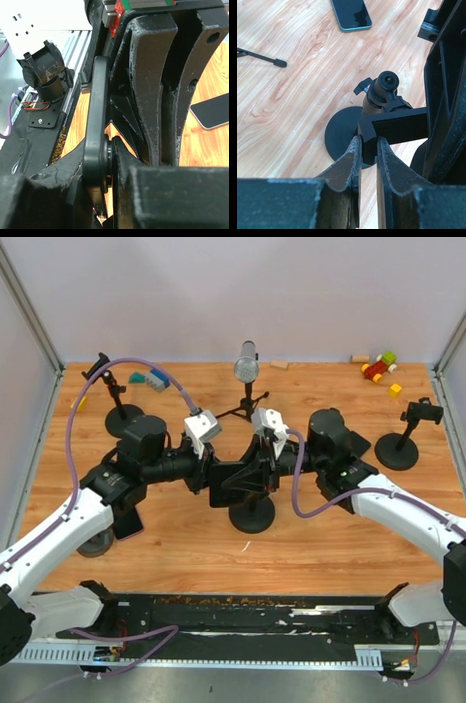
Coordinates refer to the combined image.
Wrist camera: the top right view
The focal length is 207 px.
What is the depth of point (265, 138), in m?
0.343
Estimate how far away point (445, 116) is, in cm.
10.4
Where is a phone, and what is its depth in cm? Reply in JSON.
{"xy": [352, 14], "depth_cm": 44.2}
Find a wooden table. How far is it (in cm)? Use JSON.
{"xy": [262, 119], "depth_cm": 35.1}
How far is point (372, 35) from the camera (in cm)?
44.5
